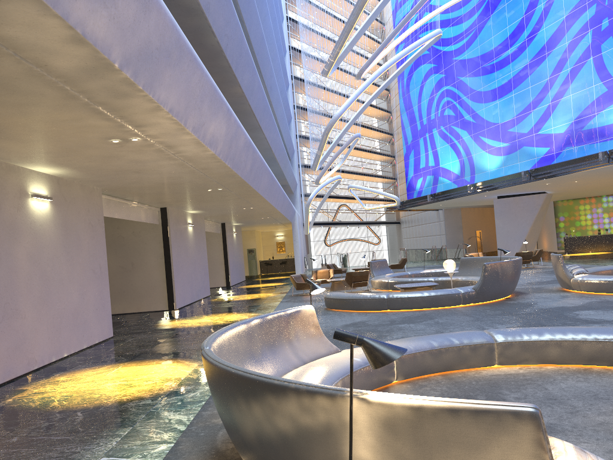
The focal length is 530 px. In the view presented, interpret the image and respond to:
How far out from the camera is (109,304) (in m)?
12.2

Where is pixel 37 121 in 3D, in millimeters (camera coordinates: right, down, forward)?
(-3250, -1524, 6407)

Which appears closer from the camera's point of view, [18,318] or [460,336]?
[460,336]

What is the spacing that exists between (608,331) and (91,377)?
23.2 ft

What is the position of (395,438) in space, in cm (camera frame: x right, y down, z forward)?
(38, 82, 229)

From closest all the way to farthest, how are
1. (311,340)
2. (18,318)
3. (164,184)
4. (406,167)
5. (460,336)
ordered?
1. (311,340)
2. (460,336)
3. (18,318)
4. (164,184)
5. (406,167)

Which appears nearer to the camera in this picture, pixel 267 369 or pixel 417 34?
pixel 267 369

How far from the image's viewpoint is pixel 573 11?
25.2 m

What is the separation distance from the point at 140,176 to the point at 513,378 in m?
8.31

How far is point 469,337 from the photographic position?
258 inches

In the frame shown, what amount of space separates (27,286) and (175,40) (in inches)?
209

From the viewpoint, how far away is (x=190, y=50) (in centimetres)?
643

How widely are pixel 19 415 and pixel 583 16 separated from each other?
90.8 ft

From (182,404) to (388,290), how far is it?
1290 centimetres

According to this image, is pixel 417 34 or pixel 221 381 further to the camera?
pixel 417 34

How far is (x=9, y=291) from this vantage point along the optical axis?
27.4 ft

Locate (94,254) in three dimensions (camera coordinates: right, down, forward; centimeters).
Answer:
(-464, 15, 1160)

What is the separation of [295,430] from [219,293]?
21.4m

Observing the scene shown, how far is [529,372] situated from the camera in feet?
20.4

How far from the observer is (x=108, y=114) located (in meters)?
6.35

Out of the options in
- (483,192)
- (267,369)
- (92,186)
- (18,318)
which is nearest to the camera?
(267,369)

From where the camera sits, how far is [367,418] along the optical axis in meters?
2.36

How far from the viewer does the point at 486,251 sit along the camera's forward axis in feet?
166
